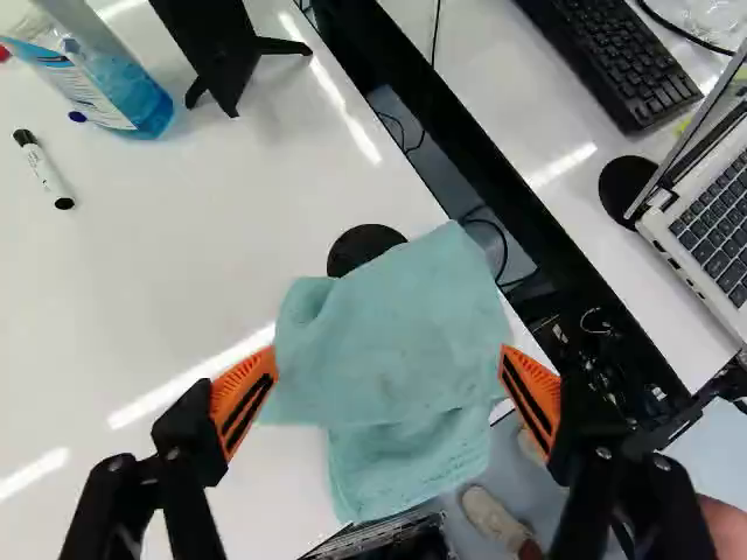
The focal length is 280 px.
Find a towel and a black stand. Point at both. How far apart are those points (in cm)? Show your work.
Towel: at (402, 340), depth ≈ 23.5 cm
Black stand: at (222, 47), depth ≈ 22.3 cm
Offset in the image plane ≈ 28.3 cm
Depth offset = 23.5 − 22.3 = 1.2 cm
Total distance = √(offset in the image plane² + depth offset²) = √(28.3² + 1.2²) = 28.3 cm
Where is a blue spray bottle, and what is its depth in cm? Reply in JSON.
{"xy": [135, 99], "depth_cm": 26.4}
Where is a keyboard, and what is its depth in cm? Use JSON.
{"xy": [618, 58], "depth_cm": 29.7}
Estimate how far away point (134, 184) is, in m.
0.294
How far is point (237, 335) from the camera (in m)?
0.268
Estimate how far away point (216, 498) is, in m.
0.241
